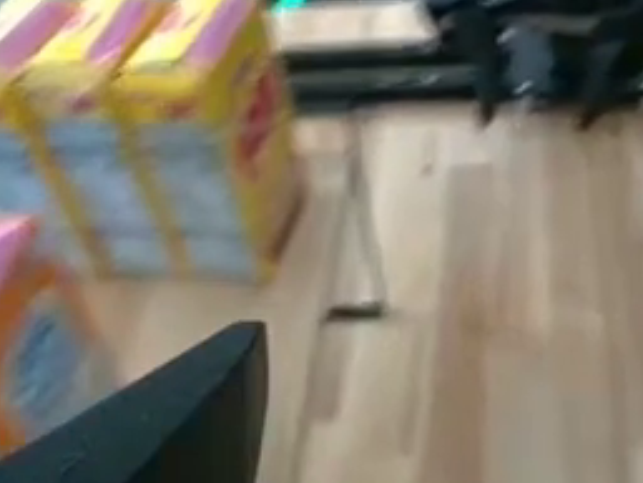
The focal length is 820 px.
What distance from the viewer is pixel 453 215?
63.4 cm

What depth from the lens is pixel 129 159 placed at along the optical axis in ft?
1.214

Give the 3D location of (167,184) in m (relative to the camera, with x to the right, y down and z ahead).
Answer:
(-0.068, -0.026, 0.375)

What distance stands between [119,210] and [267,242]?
71mm

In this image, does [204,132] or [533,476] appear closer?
[204,132]

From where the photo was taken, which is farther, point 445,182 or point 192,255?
point 445,182

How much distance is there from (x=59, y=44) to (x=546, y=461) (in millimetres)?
346

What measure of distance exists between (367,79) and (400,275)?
24.0 centimetres

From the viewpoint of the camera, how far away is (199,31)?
1.133 ft

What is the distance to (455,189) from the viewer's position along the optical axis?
654 mm

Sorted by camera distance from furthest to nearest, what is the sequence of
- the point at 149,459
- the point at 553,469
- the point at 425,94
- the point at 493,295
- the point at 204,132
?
the point at 425,94 > the point at 493,295 > the point at 553,469 > the point at 204,132 > the point at 149,459

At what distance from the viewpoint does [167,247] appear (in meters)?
0.408

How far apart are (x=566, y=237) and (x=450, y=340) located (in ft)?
0.417

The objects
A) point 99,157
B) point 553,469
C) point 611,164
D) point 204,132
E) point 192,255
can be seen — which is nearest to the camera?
point 204,132

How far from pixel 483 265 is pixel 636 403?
15.2 centimetres

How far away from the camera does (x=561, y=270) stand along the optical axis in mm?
576

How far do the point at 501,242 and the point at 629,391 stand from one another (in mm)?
154

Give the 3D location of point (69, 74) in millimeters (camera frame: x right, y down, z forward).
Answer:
(-103, -69, 347)

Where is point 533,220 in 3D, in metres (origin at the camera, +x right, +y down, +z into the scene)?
(0.165, -0.016, 0.616)

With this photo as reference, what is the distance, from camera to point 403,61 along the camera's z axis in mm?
771

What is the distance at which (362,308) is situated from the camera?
0.584 m

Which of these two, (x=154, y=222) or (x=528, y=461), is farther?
(x=528, y=461)

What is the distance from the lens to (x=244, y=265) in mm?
403
